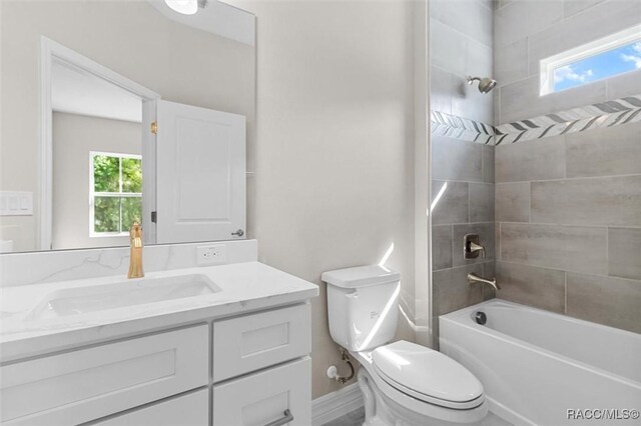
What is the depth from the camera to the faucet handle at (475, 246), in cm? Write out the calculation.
Edge pixels: (474, 234), (474, 259)
Real span parallel to the image plane: about 17.1 cm
Span in the image = 259 - 234 = 25 px
Focal length: about 320 px
Depth = focal length * real span / span in the image = 320 * 17.1 / 25 = 218.9 cm
